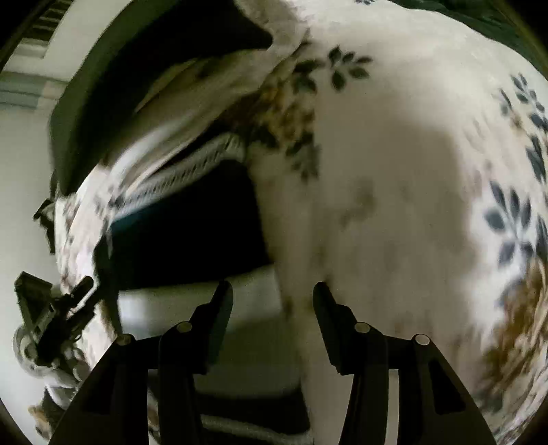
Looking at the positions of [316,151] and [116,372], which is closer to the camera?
[116,372]

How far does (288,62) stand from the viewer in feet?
0.36

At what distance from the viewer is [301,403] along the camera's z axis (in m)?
0.11

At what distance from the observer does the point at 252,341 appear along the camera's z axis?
12.3cm

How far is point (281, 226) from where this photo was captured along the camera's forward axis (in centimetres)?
11.7

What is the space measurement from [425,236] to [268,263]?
0.09 metres

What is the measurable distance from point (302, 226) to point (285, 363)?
0.282ft

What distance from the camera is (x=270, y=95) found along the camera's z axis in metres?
0.12

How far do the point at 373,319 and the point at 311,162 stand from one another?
0.299 ft

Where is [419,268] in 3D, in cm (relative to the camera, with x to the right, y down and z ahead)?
(7.4, 1.8, 8.5)

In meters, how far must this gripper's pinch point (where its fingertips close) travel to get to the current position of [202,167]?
0.10

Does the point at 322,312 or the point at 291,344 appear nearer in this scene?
the point at 322,312

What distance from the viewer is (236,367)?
0.420 feet

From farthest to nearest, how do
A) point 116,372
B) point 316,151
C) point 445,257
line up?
point 316,151 > point 445,257 > point 116,372

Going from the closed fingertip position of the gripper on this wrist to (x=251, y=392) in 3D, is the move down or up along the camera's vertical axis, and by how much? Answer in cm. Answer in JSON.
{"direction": "down", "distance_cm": 8.1}

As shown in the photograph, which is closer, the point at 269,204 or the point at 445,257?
the point at 445,257

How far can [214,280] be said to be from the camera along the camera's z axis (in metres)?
0.13

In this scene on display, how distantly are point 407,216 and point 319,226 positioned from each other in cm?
4.6

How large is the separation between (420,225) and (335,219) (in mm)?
45

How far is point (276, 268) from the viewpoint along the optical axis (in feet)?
0.39

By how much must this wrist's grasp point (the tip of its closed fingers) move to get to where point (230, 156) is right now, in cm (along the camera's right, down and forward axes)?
(-2.7, -8.6, 0.1)

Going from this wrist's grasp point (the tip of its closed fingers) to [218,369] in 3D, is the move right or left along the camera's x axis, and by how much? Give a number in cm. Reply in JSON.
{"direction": "left", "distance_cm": 4.1}

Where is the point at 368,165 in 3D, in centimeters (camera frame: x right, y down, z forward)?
(4.9, -3.4, 9.5)

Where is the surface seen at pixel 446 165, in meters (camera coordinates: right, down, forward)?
(0.090, -0.035, 0.077)

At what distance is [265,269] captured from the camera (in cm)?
12.0

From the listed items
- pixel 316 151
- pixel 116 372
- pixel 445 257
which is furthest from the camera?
pixel 316 151

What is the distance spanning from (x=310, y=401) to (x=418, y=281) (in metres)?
0.10
